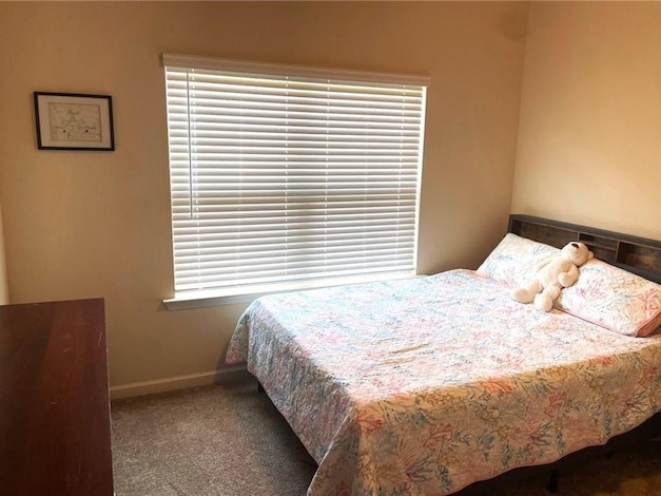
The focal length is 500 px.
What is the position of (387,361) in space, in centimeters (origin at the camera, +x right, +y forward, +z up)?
(24, 214, -48)

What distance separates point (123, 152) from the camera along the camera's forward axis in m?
2.68

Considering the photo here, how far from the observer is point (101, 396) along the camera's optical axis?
126cm

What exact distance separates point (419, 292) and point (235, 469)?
1.44 meters

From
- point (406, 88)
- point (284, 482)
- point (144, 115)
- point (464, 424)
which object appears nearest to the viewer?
point (464, 424)

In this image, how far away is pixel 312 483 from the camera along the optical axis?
178cm

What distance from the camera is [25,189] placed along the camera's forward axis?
2.53 metres

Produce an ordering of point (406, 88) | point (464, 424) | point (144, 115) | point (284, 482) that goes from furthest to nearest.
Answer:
point (406, 88) → point (144, 115) → point (284, 482) → point (464, 424)

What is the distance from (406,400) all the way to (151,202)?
179 centimetres

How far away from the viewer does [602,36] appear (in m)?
3.01

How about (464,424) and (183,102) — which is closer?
(464,424)

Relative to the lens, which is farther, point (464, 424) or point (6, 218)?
point (6, 218)

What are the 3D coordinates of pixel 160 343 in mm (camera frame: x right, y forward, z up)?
(-999, 2952, -562)

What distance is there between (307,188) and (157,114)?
3.19ft

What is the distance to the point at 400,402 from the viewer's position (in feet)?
5.88

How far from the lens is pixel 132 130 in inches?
105

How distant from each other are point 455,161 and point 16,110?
8.67ft

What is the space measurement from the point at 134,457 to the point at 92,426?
145 cm

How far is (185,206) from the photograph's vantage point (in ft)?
9.47

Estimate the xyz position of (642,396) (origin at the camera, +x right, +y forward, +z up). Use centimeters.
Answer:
(140, 226, -67)

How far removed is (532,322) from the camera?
262 cm

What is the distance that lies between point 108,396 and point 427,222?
104 inches
